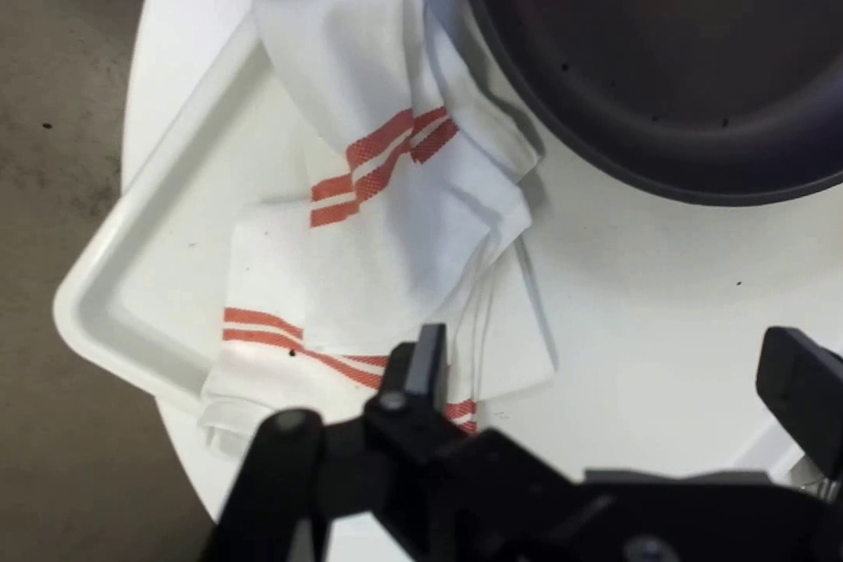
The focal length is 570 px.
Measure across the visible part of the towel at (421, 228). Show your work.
Real size ≈ 16.0 cm
Edge pixels: (235, 228), (524, 228)
Size in pixels = 524 - 235 = 289 px
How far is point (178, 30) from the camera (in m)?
0.301
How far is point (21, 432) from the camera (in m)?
1.122
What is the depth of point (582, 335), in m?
0.389
